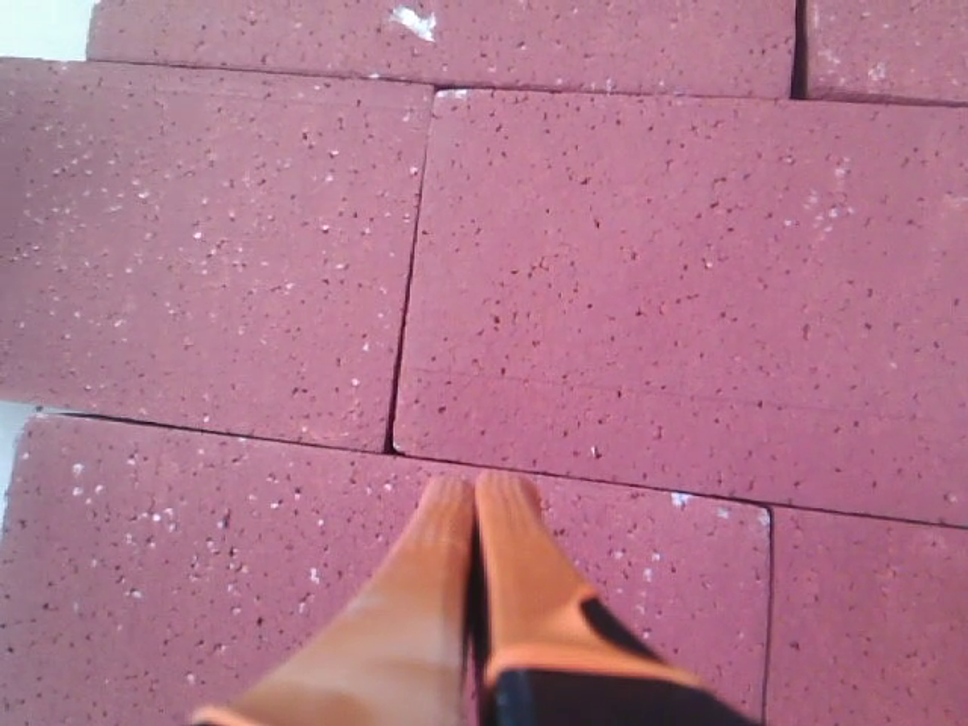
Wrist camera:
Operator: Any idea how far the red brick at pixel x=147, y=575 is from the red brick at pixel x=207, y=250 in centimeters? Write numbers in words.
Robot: ten centimetres
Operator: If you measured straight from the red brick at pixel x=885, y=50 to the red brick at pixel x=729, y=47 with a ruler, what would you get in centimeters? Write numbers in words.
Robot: four centimetres
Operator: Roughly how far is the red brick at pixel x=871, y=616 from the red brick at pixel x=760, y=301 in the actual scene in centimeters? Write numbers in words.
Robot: nine centimetres
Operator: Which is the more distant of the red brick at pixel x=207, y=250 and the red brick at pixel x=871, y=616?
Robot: the red brick at pixel x=207, y=250
